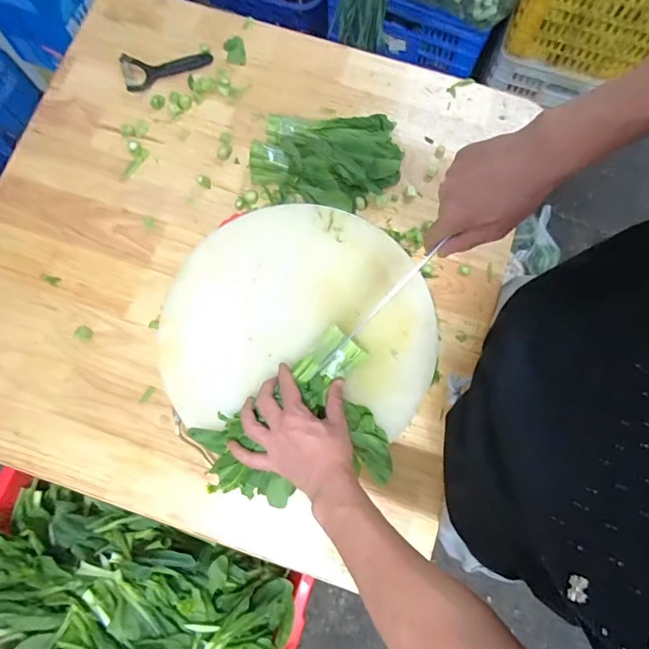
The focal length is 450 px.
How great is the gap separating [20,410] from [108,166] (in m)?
0.38

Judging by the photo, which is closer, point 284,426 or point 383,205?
point 284,426

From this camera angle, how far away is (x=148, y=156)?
70.0 centimetres

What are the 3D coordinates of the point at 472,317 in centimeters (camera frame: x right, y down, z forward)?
(21.5, -1.0, 65.3)

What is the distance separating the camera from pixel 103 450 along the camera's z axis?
608mm

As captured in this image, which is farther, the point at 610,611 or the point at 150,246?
the point at 150,246

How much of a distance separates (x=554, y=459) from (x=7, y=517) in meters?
0.83

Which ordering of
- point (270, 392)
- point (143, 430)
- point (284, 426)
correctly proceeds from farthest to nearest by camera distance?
1. point (143, 430)
2. point (270, 392)
3. point (284, 426)

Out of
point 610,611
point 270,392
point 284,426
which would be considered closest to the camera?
point 610,611

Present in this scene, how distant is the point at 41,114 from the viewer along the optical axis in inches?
28.12

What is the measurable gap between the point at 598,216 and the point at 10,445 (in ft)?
5.50

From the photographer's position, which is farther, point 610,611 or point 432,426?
point 432,426

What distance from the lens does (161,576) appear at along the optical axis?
25.62 inches

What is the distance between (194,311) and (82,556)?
435mm

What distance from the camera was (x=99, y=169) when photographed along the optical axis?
0.69 meters

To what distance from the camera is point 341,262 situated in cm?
62.5

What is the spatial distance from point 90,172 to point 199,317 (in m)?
0.31

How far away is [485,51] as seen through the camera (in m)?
1.31

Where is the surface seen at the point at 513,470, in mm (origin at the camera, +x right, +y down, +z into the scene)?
(146, 112, 345)

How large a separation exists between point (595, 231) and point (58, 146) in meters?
1.55

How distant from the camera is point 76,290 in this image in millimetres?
651

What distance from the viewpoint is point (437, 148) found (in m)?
0.70

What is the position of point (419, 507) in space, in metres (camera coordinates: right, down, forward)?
(0.126, 0.244, 0.598)
